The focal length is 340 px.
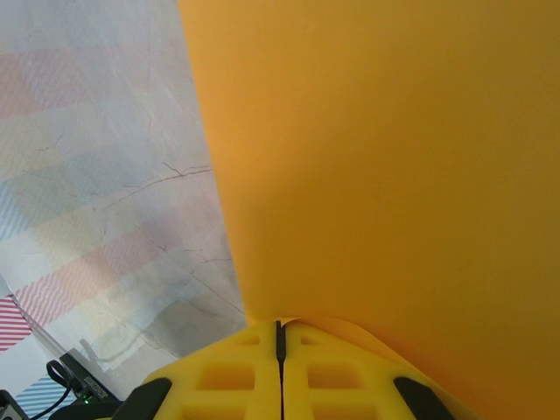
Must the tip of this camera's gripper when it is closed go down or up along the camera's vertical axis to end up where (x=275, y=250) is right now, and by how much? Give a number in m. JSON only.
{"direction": "up", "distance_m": 0.025}

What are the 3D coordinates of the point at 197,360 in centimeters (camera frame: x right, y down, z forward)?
(-1.6, 3.0, 7.0)

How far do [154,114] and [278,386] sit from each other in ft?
0.241

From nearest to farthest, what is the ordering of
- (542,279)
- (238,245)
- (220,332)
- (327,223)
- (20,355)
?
(542,279) < (327,223) < (238,245) < (220,332) < (20,355)

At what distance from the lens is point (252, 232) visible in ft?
0.284

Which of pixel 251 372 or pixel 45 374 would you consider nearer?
pixel 251 372

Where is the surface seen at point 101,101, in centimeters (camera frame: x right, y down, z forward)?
(-5.4, -3.4, 10.7)

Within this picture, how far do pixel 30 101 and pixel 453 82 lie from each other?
0.530 feet

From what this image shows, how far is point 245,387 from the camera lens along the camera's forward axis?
0.230 feet

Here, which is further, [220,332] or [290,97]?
[220,332]

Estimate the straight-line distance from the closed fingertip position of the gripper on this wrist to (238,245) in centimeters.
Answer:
2.8

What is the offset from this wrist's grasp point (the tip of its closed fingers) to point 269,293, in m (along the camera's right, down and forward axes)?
(-0.003, -0.013, 0.000)

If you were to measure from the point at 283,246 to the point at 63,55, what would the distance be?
0.309 feet

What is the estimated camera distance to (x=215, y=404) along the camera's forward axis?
57 millimetres

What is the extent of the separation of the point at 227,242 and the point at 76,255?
15.0 centimetres

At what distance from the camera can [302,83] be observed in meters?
0.061

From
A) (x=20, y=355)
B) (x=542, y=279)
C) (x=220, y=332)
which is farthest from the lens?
(x=20, y=355)

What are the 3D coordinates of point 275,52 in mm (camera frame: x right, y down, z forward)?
(0, -29, 61)

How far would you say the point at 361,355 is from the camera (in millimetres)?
71

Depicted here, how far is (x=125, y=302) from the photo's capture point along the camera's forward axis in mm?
184

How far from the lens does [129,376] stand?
0.868 feet

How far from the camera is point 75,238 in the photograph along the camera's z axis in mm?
189

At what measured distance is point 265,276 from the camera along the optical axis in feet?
0.300

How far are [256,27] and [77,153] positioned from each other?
0.350 feet

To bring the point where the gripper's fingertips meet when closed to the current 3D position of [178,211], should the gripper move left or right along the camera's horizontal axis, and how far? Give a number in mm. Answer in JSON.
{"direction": "left", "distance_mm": 32}

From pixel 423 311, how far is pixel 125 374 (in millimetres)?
274

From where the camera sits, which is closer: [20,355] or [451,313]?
[451,313]
